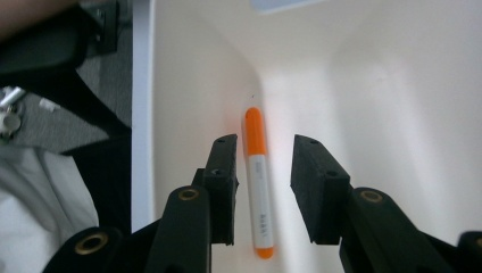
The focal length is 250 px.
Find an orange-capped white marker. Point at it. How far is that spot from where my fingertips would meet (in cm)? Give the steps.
Where the fingertips would meet: at (260, 151), depth ~ 11.2 cm
Orange-capped white marker: at (258, 188), depth ~ 21.8 cm
Forward = object depth - fingertip depth = 21.8 - 11.2 = 10.6 cm
Right of the fingertips ~ 0.7 cm
Down from the fingertips ~ 3.9 cm
Total distance = sqrt(forward**2 + right**2 + down**2) = sqrt(10.6**2 + 0.7**2 + 3.9**2) = 11.3 cm
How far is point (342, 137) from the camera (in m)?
0.225
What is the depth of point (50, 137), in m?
1.138
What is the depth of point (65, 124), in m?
1.140
